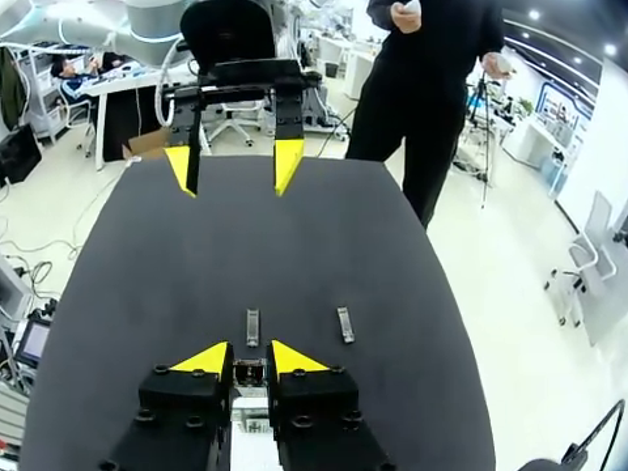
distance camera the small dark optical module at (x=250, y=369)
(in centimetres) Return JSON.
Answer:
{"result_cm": 10.5}
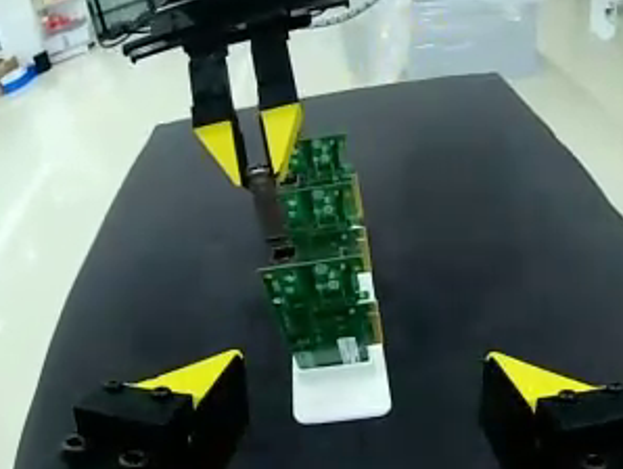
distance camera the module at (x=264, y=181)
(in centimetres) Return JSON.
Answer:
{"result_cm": 22.9}
